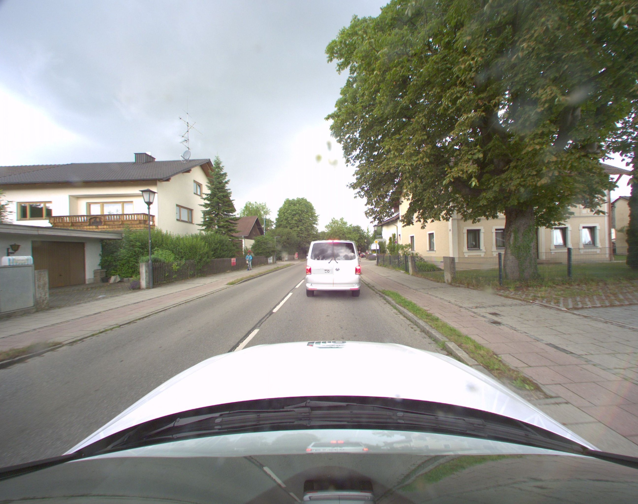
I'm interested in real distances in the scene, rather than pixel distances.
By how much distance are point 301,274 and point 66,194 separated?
17967 mm

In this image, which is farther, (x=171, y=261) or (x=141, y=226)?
(x=141, y=226)

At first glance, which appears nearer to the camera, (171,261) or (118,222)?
(171,261)

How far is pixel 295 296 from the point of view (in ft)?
27.3

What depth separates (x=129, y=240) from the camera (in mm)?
13995

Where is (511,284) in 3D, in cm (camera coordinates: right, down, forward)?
(593, 105, 752)

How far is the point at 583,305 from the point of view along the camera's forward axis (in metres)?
5.20

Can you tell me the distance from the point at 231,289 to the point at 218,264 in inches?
288

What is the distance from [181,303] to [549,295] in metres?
10.5

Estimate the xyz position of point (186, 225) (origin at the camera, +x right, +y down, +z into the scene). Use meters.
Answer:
(-11.91, -2.20, 20.84)

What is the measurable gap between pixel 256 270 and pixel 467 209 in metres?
16.3

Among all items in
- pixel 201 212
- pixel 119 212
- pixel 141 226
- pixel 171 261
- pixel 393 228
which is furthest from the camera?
pixel 393 228

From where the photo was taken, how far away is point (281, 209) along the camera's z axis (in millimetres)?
56184

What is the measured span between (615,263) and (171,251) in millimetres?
25780

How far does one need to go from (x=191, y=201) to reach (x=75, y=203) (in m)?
7.57

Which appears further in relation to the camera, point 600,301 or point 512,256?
point 512,256

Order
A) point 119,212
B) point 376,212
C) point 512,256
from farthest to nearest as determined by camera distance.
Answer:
point 119,212 → point 376,212 → point 512,256

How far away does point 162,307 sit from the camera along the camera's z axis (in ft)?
22.7

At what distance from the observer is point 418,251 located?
21209 mm

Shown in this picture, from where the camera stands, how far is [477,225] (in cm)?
1603

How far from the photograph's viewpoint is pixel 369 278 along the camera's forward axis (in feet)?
44.9

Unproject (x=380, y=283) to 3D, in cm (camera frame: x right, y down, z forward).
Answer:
(274, 155, 1153)

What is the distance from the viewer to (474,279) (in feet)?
28.6
